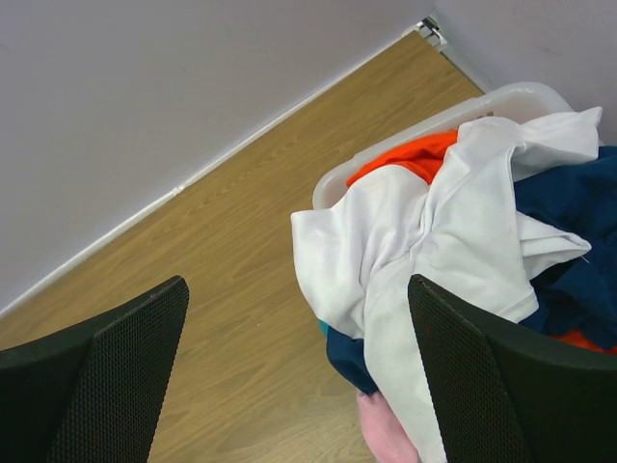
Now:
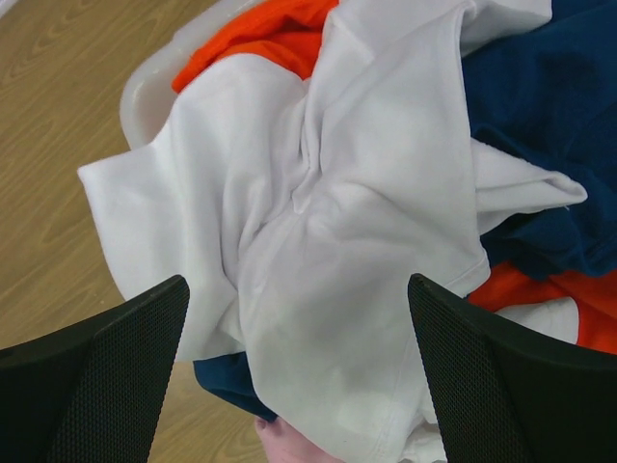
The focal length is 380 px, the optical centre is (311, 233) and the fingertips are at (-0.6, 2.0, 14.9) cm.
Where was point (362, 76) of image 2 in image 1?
[461, 179]
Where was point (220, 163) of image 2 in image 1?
[370, 220]
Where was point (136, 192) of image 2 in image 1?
[319, 229]
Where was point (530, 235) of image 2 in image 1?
[567, 285]
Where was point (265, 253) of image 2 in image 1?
[386, 275]
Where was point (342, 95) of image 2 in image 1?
[449, 191]
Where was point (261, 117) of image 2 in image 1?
[399, 199]
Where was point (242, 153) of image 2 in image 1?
[384, 215]
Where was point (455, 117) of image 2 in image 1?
[507, 198]
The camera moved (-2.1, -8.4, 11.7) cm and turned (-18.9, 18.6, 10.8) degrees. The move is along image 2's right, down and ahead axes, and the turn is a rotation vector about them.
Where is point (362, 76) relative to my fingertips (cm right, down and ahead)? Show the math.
Same point in image 1: (461, 179)
Lens distortion: small
Without the rotation = (461, 179) rotated by (18.9, -18.6, -10.8) degrees = (314, 30)
Disparity in x = 314 - 362 = -48 px
Pixels from centre = 314 - 311 = 3 px
Depth = (focal length * move right - pixels from centre * move ahead) / disparity = (380 * (-2.1) - 3 * 11.7) / (-48) = (-798 - 35.1) / (-48) = -833.1 / (-48) = 17.4 cm
Right of the camera = (x - centre x) * depth / focal length = (362 - 311) * 17.4 / 380 = 2.3 cm
Down from the camera = (y - centre y) * depth / focal length = (76 - 233) * 17.4 / 380 = -7.2 cm
Offset = (right, down, depth) - fingertips = (2.3, -7.2, 17.4) - (-0.6, 2.0, 14.9) = (2.9, -9.2, 2.5) cm
If I closed now, would that point be between the fingertips? no
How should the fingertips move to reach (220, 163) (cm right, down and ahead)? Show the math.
Same point in image 1: (370, 220)
Lens distortion: small
Without the rotation = (370, 220) rotated by (18.9, -18.6, -10.8) degrees = (228, 88)
Disparity in y = 88 - 163 = -75 px
Pixels from centre = 88 - 233 = -145 px
Depth = (focal length * move down - pixels from centre * move ahead) / disparity = (380 * (-8.4) - (-145) * 11.7) / (-75) = (-3192 - (-1696.5)) / (-75) = -1495.5 / (-75) = 19.9 cm
Right of the camera = (x - centre x) * depth / focal length = (220 - 311) * 19.9 / 380 = -4.8 cm
Down from the camera = (y - centre y) * depth / focal length = (163 - 233) * 19.9 / 380 = -3.7 cm
Offset = (right, down, depth) - fingertips = (-4.8, -3.7, 19.9) - (-0.6, 2.0, 14.9) = (-4.2, -5.7, 5.0) cm
If I closed now, would that point be between the fingertips? no
